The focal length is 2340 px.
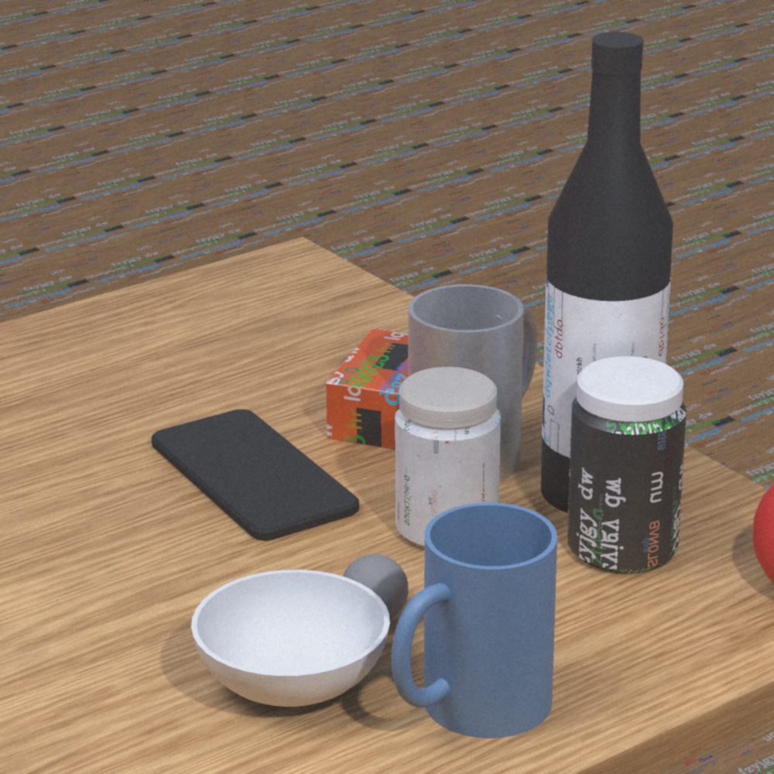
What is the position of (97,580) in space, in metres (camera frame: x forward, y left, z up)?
(1.408, 0.174, -0.117)

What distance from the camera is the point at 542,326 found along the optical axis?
3593 mm

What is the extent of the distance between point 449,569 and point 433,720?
101 millimetres

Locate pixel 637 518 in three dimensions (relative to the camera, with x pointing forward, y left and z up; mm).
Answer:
(1389, -149, -78)

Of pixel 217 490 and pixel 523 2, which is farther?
pixel 523 2

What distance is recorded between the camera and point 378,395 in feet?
5.057

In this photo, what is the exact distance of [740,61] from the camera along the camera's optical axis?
4717mm

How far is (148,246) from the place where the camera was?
3.882m

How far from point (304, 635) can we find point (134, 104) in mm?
3275

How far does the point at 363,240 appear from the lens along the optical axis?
12.797ft

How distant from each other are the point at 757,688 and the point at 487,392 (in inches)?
9.59

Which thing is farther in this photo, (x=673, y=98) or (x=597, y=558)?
(x=673, y=98)

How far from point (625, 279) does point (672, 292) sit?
7.630 feet

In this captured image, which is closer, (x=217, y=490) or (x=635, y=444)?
(x=635, y=444)

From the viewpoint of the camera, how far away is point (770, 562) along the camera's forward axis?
135.8 cm

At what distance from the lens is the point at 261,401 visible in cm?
162.1

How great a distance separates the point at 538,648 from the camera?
1.247 m
